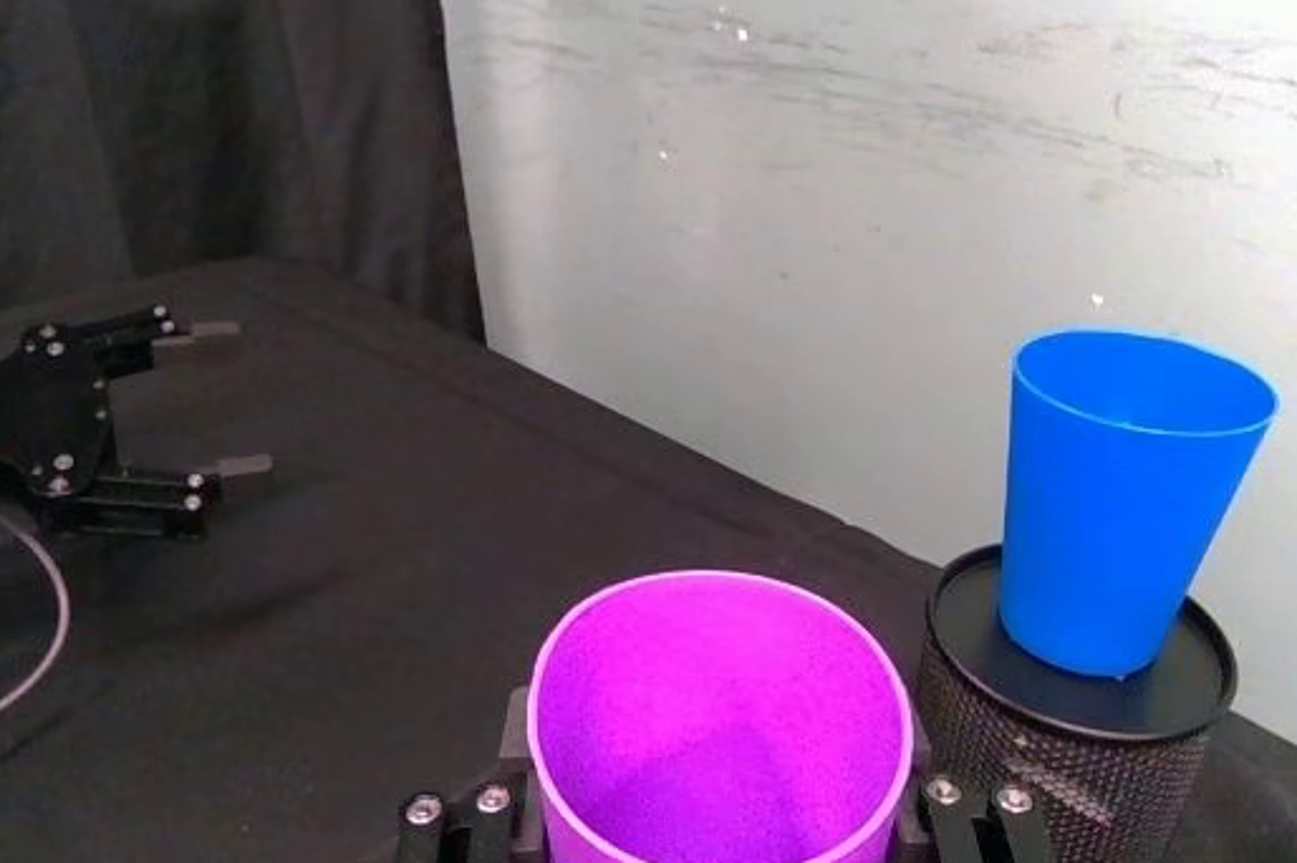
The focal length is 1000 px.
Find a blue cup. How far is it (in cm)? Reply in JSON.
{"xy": [1134, 430], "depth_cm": 23.2}
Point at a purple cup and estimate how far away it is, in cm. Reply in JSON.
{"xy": [720, 722], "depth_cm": 16.4}
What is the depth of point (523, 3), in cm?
98.0
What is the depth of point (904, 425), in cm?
82.5
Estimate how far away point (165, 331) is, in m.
0.406
